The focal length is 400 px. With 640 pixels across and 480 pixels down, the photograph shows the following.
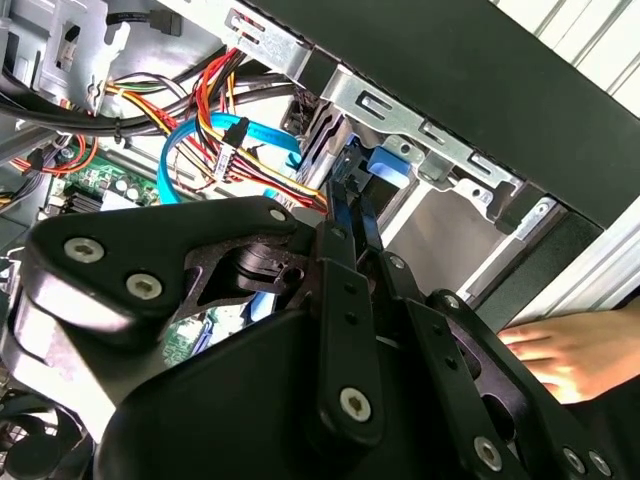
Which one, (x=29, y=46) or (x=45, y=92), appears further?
(x=29, y=46)

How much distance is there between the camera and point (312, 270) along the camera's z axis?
0.339ft

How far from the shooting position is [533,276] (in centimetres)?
16.4

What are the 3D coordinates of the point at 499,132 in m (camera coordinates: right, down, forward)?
(0.061, -0.036, 0.134)

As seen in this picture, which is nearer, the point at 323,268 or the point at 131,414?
the point at 131,414

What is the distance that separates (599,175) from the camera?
0.14m

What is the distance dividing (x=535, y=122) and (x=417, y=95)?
0.04 meters

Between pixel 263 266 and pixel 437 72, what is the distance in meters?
0.08

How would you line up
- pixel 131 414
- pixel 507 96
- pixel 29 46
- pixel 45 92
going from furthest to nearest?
1. pixel 29 46
2. pixel 45 92
3. pixel 507 96
4. pixel 131 414

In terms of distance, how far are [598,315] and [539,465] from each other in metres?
0.41

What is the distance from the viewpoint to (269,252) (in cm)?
10.9

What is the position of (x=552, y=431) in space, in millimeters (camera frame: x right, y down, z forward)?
(50, 42, 84)

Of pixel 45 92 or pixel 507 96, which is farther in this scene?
pixel 45 92

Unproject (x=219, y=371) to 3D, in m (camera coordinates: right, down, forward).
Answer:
(-0.017, 0.023, 0.068)

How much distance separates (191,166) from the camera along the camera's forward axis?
30.5 centimetres

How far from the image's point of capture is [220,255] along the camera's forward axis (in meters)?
0.10

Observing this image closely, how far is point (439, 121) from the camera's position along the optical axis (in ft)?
0.43

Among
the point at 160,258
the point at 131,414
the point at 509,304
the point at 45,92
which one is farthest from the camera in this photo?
the point at 45,92

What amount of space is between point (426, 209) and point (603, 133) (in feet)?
0.49

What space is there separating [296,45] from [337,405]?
0.344 feet

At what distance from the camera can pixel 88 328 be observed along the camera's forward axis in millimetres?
68

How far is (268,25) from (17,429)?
39.2cm

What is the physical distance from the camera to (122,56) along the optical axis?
271mm
